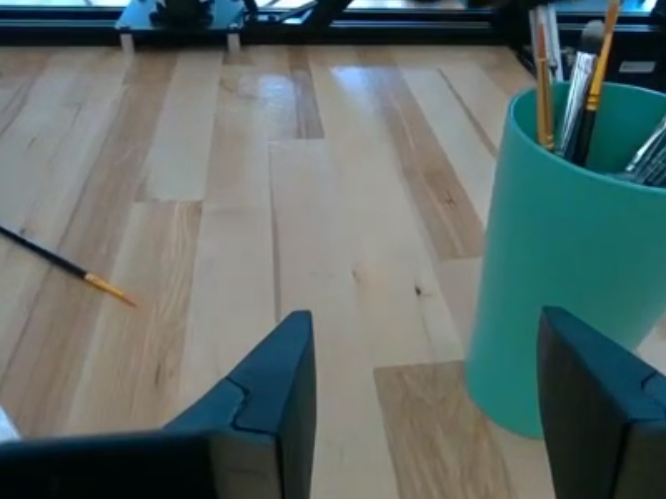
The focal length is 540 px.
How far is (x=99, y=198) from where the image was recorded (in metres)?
0.35

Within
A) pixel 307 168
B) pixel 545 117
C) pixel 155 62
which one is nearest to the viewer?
pixel 545 117

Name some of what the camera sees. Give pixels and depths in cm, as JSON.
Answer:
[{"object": "teal cup", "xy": [595, 260], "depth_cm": 15.5}]

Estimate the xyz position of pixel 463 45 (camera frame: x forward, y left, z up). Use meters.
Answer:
(0.596, -0.147, 0.229)

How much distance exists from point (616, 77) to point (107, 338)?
634mm

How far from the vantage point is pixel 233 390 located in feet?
0.25

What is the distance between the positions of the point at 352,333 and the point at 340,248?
2.61 inches

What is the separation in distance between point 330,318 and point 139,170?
19.2cm

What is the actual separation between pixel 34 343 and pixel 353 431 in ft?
0.51

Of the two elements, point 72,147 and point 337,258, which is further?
point 72,147

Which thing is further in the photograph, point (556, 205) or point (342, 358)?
point (342, 358)

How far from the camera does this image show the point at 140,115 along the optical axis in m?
0.44

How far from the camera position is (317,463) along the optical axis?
21.5 cm

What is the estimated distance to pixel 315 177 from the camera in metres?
0.38

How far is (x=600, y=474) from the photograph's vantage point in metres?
0.07

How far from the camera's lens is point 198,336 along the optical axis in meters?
0.27

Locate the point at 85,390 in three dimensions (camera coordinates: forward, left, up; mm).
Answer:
(241, 107, -61)

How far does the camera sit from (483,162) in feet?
1.31
